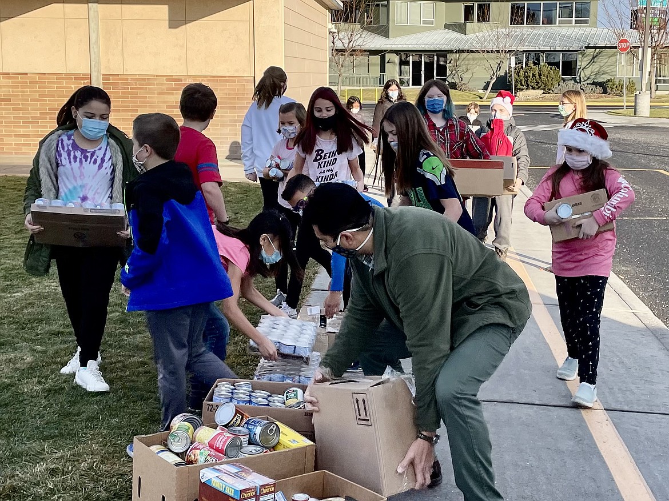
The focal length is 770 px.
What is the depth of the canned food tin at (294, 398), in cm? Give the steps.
Opposite edges: (283, 396), (303, 396)
Real size ≈ 10.1 cm
Apparent size = 303 - 283 = 20 px
Depth = focal length × real size / apparent size = 770 × 10.1 / 20 = 388.9 cm
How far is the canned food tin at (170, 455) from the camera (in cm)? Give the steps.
Opposite edges: (152, 445), (183, 466)
Real size ≈ 15.7 cm
Apparent size = √((183 - 152)² + (466 - 445)²) = 37 px
Depth = focal length × real size / apparent size = 770 × 15.7 / 37 = 326.7 cm
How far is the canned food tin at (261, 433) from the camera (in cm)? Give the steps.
Opposite edges: (243, 426), (279, 426)
Real size ≈ 15.6 cm
Apparent size = 279 - 243 = 36 px
Depth = focal length × real size / apparent size = 770 × 15.6 / 36 = 333.7 cm
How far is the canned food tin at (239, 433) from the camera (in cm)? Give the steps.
Opposite edges: (228, 427), (247, 445)
Real size ≈ 11.4 cm
Apparent size = √((247 - 228)² + (445 - 427)²) = 26 px
Depth = focal length × real size / apparent size = 770 × 11.4 / 26 = 337.6 cm
